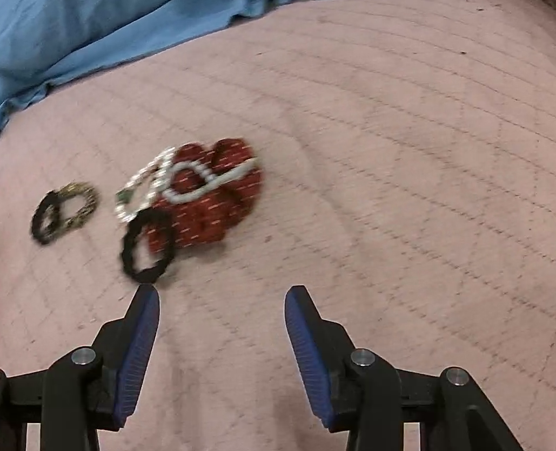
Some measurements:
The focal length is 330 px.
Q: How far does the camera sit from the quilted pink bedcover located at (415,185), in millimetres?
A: I'd estimate 205 mm.
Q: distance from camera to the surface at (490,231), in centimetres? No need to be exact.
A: It's about 17 cm away.
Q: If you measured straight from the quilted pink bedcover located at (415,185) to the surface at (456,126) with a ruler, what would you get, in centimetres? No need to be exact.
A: ~7 cm
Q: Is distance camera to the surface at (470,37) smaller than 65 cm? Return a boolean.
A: true
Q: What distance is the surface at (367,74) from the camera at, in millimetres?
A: I'd say 267 mm.
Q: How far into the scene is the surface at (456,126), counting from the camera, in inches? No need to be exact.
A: 9 in, roughly.
